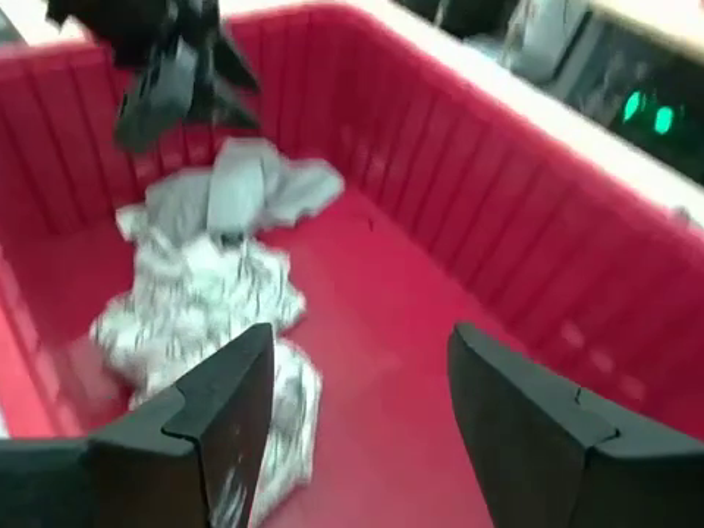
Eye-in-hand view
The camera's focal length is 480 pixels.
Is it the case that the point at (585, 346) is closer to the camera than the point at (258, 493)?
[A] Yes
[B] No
[B] No
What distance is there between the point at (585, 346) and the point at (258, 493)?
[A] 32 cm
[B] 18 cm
[A] 32 cm
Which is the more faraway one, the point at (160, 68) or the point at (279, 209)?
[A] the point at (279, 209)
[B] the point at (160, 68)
[A] the point at (279, 209)
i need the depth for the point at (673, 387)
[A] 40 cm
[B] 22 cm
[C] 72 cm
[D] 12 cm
[A] 40 cm
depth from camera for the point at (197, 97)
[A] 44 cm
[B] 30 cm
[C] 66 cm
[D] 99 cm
[B] 30 cm
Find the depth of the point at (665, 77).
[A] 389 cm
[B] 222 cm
[B] 222 cm
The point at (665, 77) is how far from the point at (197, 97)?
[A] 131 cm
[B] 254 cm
[B] 254 cm
